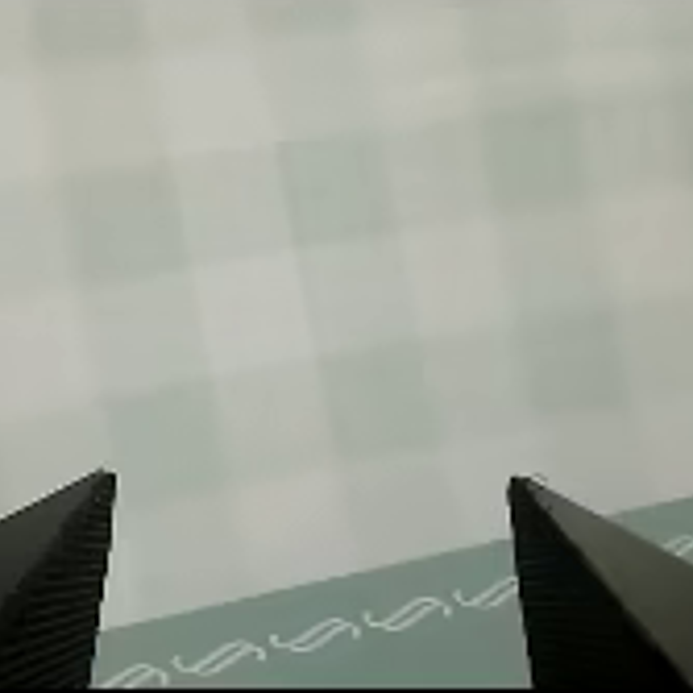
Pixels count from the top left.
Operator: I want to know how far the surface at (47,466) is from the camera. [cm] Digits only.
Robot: 34.4
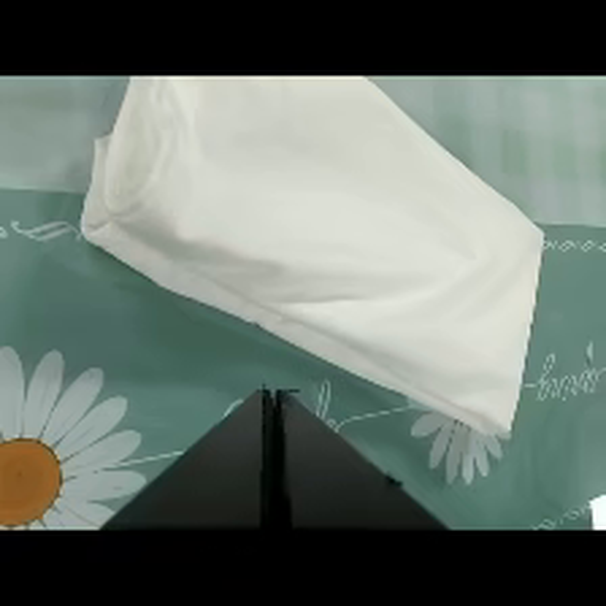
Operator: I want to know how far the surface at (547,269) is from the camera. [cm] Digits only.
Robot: 55.1
